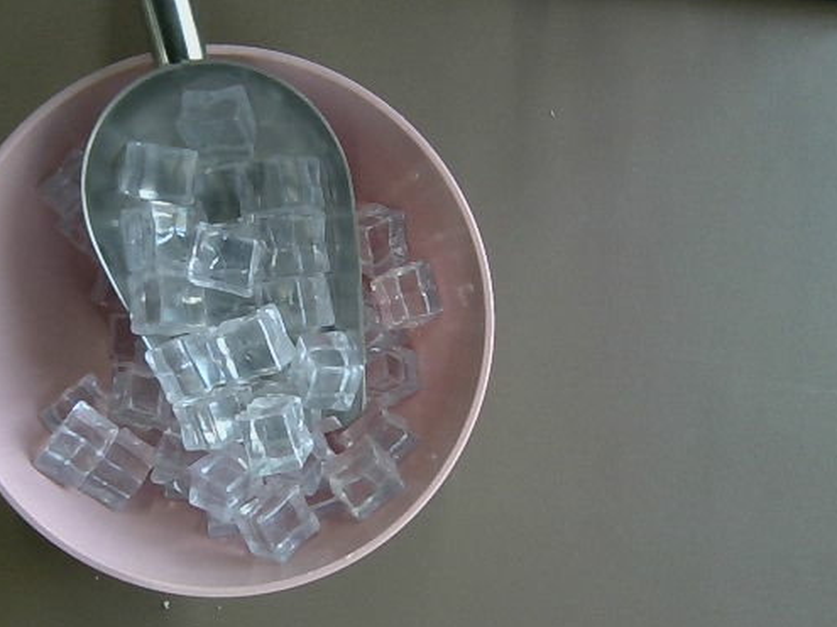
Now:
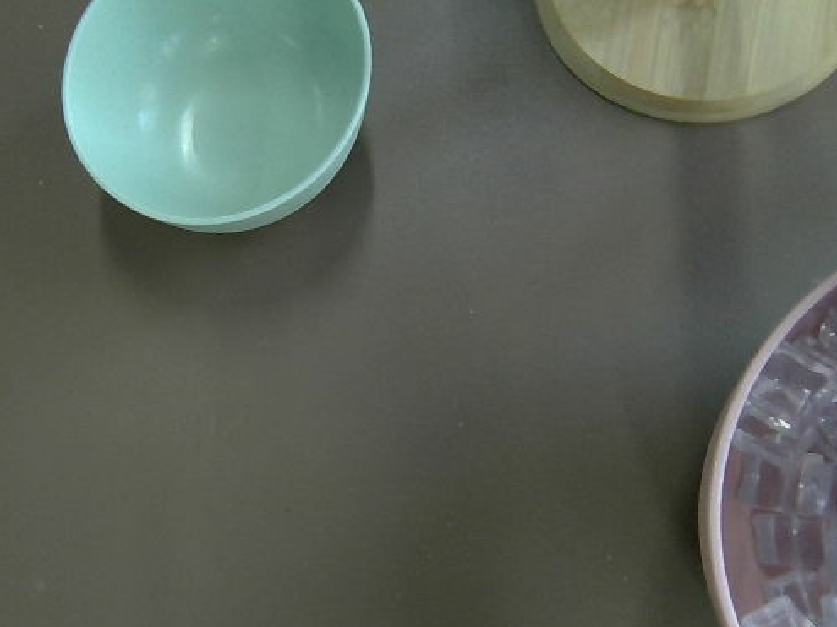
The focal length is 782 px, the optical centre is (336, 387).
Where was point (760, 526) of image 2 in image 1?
[108, 322]
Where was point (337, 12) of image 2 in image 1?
out of view
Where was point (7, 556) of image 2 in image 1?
out of view
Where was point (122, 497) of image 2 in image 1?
out of view
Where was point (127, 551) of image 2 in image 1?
out of view
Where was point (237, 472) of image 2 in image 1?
out of view
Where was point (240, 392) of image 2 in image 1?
out of view
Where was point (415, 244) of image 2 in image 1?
out of view
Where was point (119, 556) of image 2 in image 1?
out of view
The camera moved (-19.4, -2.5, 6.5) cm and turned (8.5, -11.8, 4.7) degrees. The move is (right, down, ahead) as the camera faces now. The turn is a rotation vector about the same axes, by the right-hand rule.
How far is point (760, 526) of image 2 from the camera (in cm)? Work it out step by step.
Same point in image 1: (108, 322)
Lens distortion: small
Corrected for the turn = (108, 322) rotated by (-8.5, 11.8, -4.7) degrees = (275, 451)
Disparity in x = 275 - 760 = -485 px
Pixels from centre = 275 - 336 = -61 px
Depth = (focal length × move right - pixels from centre × move ahead) / disparity = (782 × (-19.4) - (-61) × 6.5) / (-485) = (-15170.8 - (-396.5)) / (-485) = -14774.3 / (-485) = 30.5 cm
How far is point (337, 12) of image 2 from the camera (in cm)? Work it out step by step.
Same point in image 1: out of view, so can't triangulate
Depth ≈ 33.0 cm
